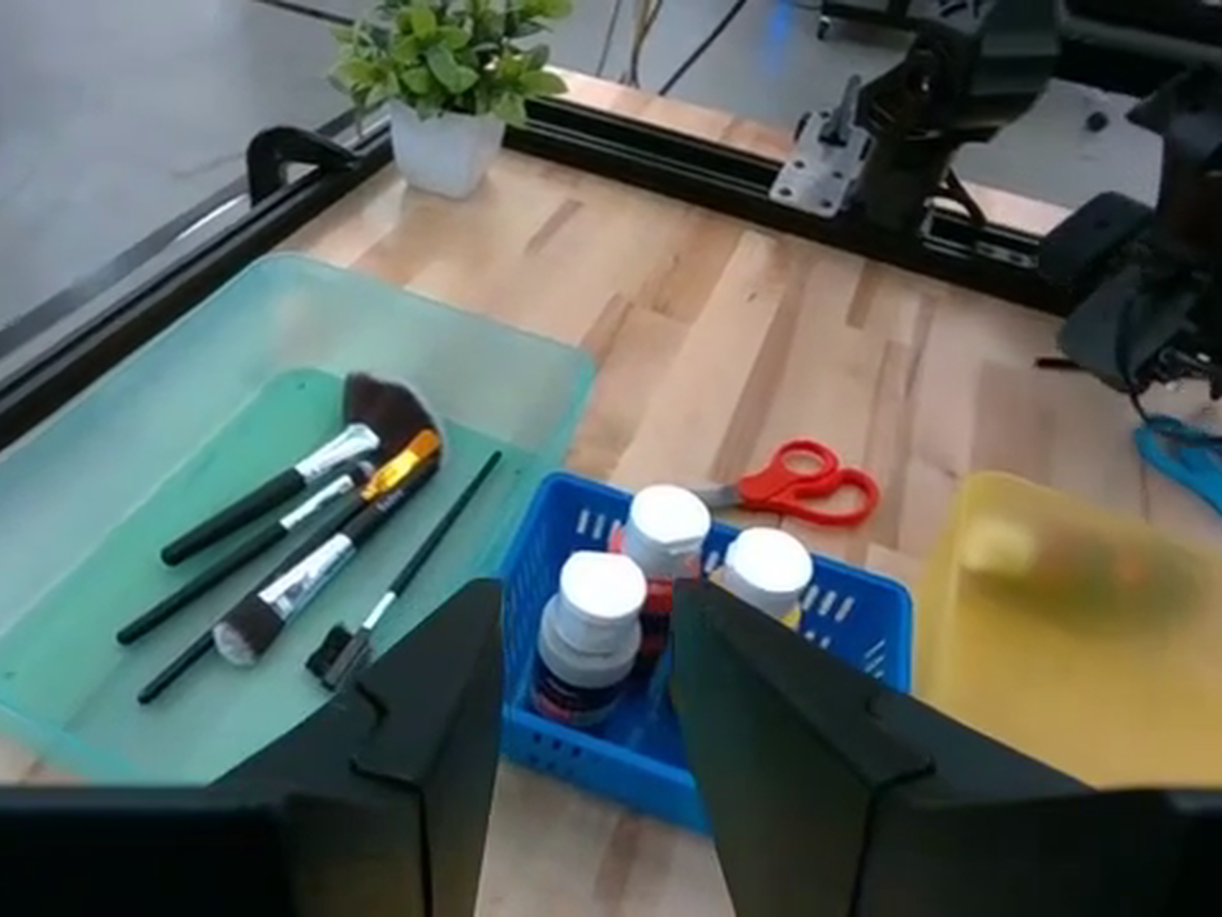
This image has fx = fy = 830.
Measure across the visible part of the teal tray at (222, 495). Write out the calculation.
Actual span ≈ 14.9 cm
Opposite edges: (122, 364), (324, 629)
Apparent span = √((324 - 122)² + (629 - 364)²) = 333 px
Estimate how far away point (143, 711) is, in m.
0.320
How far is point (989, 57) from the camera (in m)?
0.490
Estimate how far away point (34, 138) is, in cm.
237.4
